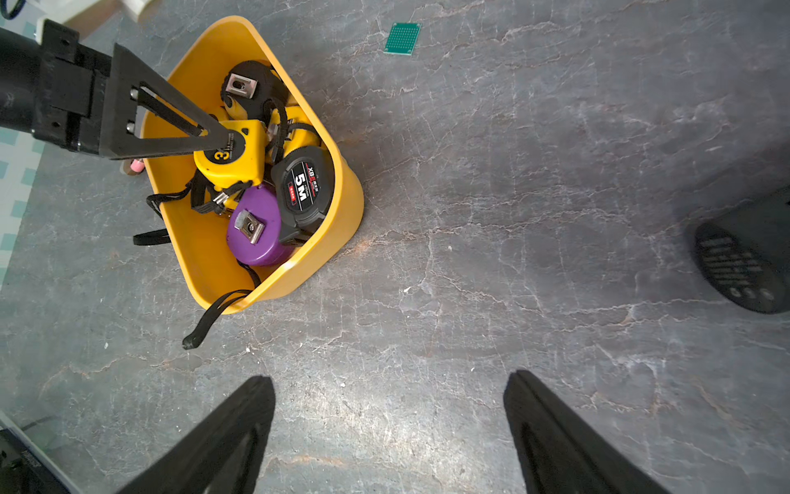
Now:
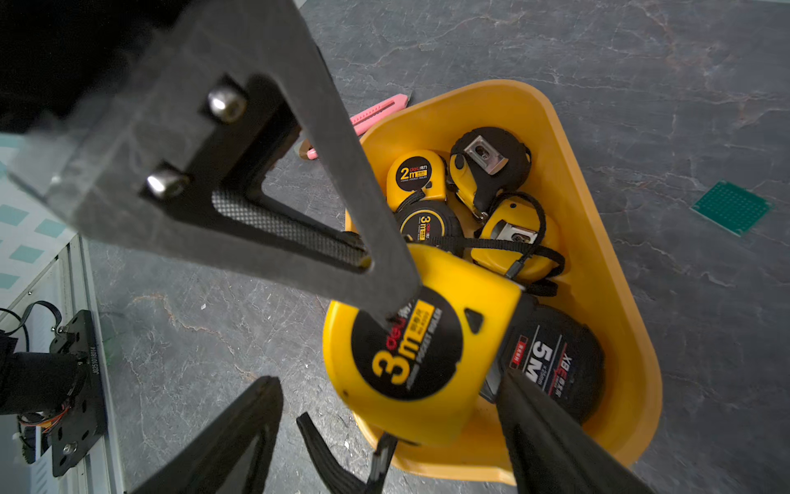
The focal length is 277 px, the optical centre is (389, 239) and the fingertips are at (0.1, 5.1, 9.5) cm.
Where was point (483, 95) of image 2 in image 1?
[217, 41]
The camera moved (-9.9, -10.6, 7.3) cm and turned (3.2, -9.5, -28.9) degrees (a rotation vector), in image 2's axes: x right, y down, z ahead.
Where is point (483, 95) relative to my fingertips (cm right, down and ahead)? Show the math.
In image 1: (217, 41)
Lens distortion: small, but non-square pixels can throw off triangulation
Depth by eye ~ 23.0 cm
Right of the camera ~ 7.9 cm
Down from the camera ~ -11.1 cm
From the fingertips = (right, down, depth) - fingertips = (7.9, -11.1, 23.0) - (0.1, 5.1, 9.5) = (7.8, -16.2, 13.5) cm
Is that point where the fingertips would close? no
